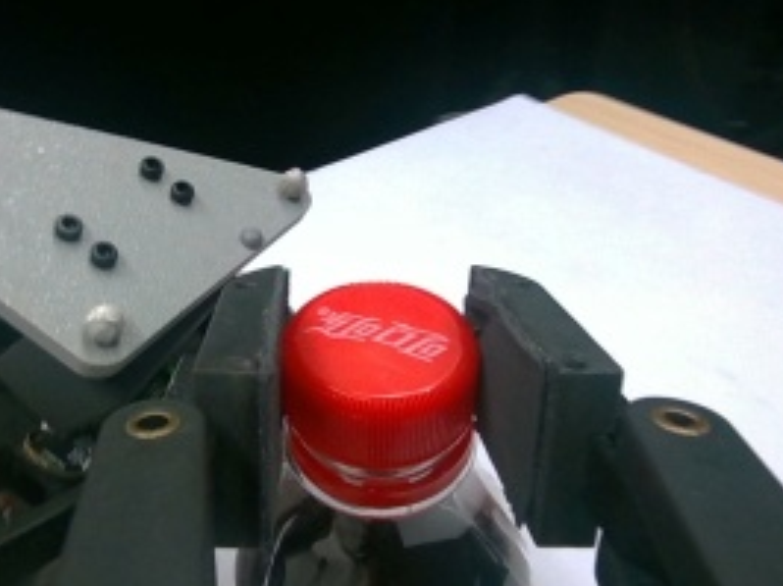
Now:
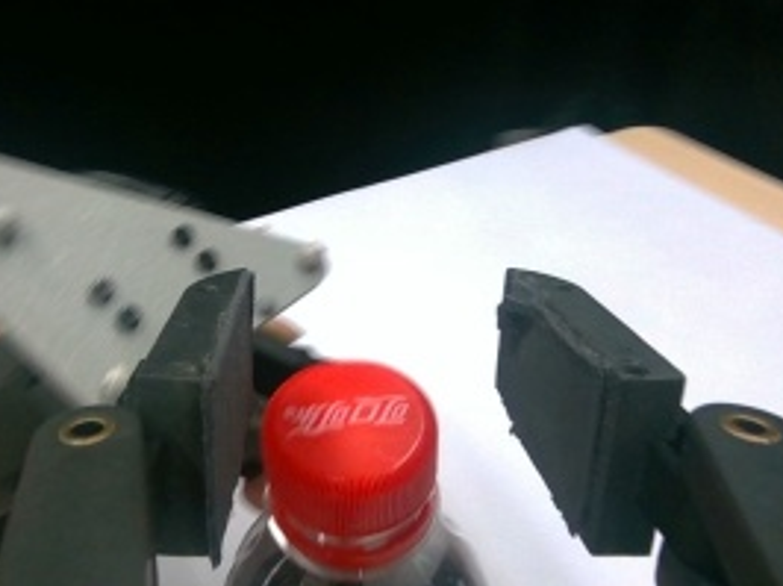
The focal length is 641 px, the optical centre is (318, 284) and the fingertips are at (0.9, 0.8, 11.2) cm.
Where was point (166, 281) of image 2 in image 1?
[140, 215]
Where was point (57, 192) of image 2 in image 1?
[1, 127]
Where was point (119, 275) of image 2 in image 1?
[85, 211]
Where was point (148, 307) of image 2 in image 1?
[124, 244]
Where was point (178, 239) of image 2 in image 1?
[147, 172]
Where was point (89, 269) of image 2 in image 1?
[50, 206]
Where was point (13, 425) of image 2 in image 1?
out of view
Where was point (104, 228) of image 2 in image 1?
[61, 162]
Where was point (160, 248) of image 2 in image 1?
[128, 182]
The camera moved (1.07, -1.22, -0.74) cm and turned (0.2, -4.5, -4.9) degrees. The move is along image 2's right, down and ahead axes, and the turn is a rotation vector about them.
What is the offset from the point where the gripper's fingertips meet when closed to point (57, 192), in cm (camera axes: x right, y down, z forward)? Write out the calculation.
Same point in image 1: (1, 127)
Lens distortion: small
Corrected for the turn = (1, 127) rotated by (-0.2, 4.5, 4.9) degrees = (75, 111)
Shift in y = 111 - 192 = -81 px
Pixels from centre = 111 - 284 = -173 px
Depth = (focal length * move down - pixels from centre * move ahead) / shift = (641 * (-1.22) - (-173) * (-0.74)) / (-81) = (-782.02 - 128.02) / (-81) = -910.04 / (-81) = 11.2 cm
Right of the camera = (x - centre x) * depth / focal length = (57 - 318) * 11.2 / 641 = -4.6 cm
Down from the camera = (y - centre y) * depth / focal length = (192 - 284) * 11.2 / 641 = -1.6 cm
Offset = (right, down, depth) - fingertips = (-4.6, -1.6, 11.2) - (0.9, 0.8, 11.2) = (-5.5, -2.4, 0.0) cm
Is that point where the fingertips would close? no
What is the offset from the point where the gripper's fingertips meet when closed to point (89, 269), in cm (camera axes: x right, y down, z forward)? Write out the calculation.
Same point in image 1: (50, 206)
Lens distortion: small
Corrected for the turn = (50, 206) rotated by (-0.2, 4.5, 4.9) degrees = (115, 191)
Shift in y = 191 - 269 = -78 px
Pixels from centre = 191 - 284 = -93 px
Depth = (focal length * move down - pixels from centre * move ahead) / shift = (641 * (-1.22) - (-93) * (-0.74)) / (-78) = (-782.02 - 68.82) / (-78) = -850.84 / (-78) = 10.9 cm
Right of the camera = (x - centre x) * depth / focal length = (89 - 318) * 10.9 / 641 = -3.9 cm
Down from the camera = (y - centre y) * depth / focal length = (269 - 284) * 10.9 / 641 = -0.3 cm
Offset = (right, down, depth) - fingertips = (-3.9, -0.3, 10.9) - (0.9, 0.8, 11.2) = (-4.8, -1.1, -0.3) cm
Is that point where the fingertips would close? maybe
